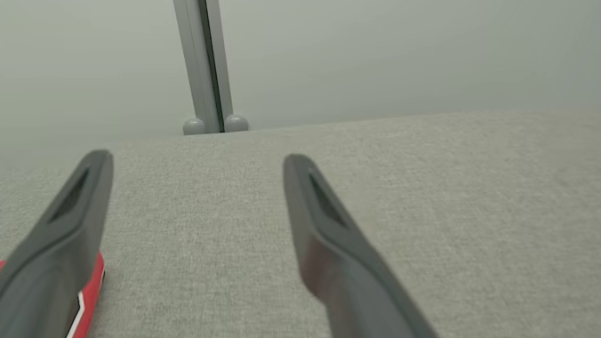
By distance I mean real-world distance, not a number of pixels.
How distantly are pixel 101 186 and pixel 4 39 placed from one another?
0.697 metres

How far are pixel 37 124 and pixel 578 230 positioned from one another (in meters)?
0.742

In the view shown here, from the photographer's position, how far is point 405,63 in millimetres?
672

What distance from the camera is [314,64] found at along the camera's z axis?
0.663 metres

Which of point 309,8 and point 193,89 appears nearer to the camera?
point 309,8

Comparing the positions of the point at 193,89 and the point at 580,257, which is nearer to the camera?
the point at 580,257

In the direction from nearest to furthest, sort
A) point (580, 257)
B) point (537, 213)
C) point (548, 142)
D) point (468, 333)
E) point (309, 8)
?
point (468, 333) < point (580, 257) < point (537, 213) < point (548, 142) < point (309, 8)

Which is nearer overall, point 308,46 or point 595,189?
point 595,189

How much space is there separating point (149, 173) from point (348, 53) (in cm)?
40.3

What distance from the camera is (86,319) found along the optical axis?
0.680 ft

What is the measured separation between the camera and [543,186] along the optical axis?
1.059 feet

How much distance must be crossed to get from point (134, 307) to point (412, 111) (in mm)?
575

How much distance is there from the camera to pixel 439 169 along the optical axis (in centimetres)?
34.3

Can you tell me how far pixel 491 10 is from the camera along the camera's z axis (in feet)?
2.083

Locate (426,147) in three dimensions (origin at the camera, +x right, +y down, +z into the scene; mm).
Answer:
(97, -18, 375)

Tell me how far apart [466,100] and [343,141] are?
38.8 centimetres

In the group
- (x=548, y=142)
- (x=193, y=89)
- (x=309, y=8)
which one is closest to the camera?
(x=548, y=142)

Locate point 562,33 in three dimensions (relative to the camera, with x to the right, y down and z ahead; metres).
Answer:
(0.350, -0.186, 0.658)

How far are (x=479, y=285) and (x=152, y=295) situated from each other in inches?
6.80

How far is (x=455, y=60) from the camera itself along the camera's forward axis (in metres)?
0.673

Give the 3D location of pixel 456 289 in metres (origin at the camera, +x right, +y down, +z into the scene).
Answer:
(0.077, 0.061, 0.247)

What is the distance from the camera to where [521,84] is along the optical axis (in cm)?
69.9

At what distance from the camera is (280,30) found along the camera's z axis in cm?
63.1
